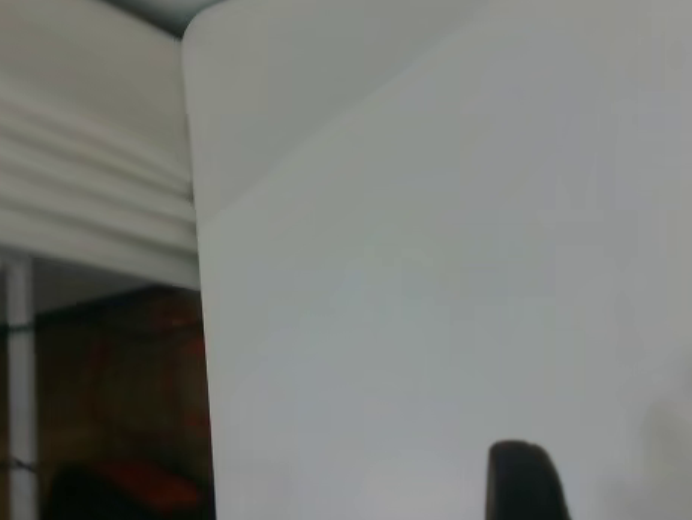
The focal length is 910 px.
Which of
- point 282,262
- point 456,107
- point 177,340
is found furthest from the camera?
point 177,340

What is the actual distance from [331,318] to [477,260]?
4.49 inches

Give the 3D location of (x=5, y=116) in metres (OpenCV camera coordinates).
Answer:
(-0.223, -0.094, 0.619)

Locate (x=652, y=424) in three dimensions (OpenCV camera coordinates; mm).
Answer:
(177, 96, 526)

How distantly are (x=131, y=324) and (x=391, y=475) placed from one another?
130.5 cm

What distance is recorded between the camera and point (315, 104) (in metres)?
0.670

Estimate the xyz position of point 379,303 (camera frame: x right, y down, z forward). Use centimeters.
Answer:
(2.3, 3.0, 62.2)

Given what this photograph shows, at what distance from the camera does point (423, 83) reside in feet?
2.059

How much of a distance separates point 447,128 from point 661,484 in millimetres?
262

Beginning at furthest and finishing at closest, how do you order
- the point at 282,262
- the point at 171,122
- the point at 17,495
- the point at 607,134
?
the point at 17,495, the point at 171,122, the point at 282,262, the point at 607,134

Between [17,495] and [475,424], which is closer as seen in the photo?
[475,424]

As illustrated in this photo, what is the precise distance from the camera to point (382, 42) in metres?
0.648

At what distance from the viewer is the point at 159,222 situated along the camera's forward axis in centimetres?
73.0

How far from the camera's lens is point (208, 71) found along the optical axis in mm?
723

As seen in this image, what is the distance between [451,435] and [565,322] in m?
0.103

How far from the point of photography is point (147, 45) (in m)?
0.717

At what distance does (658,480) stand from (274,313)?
28.5cm

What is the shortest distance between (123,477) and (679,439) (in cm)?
132.6

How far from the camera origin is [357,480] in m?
0.614

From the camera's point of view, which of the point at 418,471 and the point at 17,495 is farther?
the point at 17,495

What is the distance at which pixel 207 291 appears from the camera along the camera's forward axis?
696 mm

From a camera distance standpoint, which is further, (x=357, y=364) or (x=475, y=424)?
(x=357, y=364)

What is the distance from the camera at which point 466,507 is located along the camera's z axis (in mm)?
103
